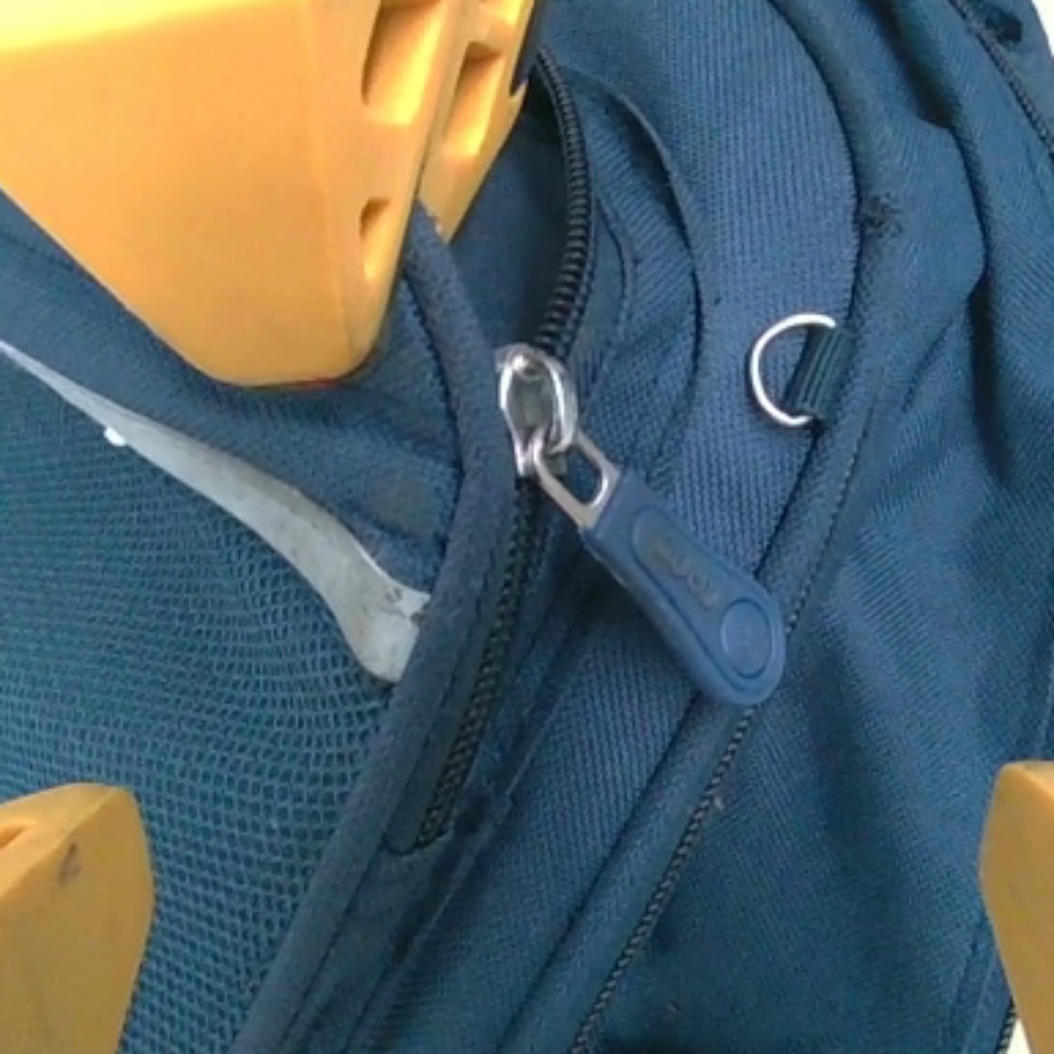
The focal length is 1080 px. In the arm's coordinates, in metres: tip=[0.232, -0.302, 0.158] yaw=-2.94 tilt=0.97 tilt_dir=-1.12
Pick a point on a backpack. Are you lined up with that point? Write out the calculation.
Backpack: pixel (778, 324)
Where the gripper would land if it went straight down: (733, 886)
Gap right in the picture ≈ 0.019 m
Gap up in the picture ≈ 0.064 m
Picture right, in the arm's axes = (cos(yaw), sin(yaw)) = (cos(-2.94), sin(-2.94)) = (-0.980, -0.200)
Picture up, in the arm's axes = (-sin(yaw), cos(yaw)) = (0.200, -0.980)
Move = gap right × picture right + gap up × picture up = 0.019 × (-0.980, -0.200) + 0.064 × (0.200, -0.980) = (-0.006, -0.067) m
New position = tip + move = (0.232, -0.302) + (-0.006, -0.067) = (0.226, -0.369) m
Distance to move = √((-0.006)² + (-0.067)²) = 0.067 m
Lined up (within 0.02 m)? 0.067 ≥ 0.02, so no
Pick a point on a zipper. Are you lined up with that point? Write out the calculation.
Zipper: pixel (570, 291)
Where the gripper would land if it went straight down: (733, 886)
Gap right in the picture ≈ 0.000 m
Gap up in the picture ≈ 0.058 m
Picture right, in the arm's axes = (cos(yaw), sin(yaw)) = (cos(-2.94), sin(-2.94)) = (-0.980, -0.200)
Picture up, in the arm's axes = (-sin(yaw), cos(yaw)) = (0.200, -0.980)
Move = gap right × picture right + gap up × picture up = 0.000 × (-0.980, -0.200) + 0.058 × (0.200, -0.980) = (0.012, -0.057) m
New position = tip + move = (0.232, -0.302) + (0.012, -0.057) = (0.244, -0.359) m
Distance to move = √(0.012² + (-0.057)²) = 0.058 m
Lined up (within 0.02 m)? 0.058 ≥ 0.02, so no
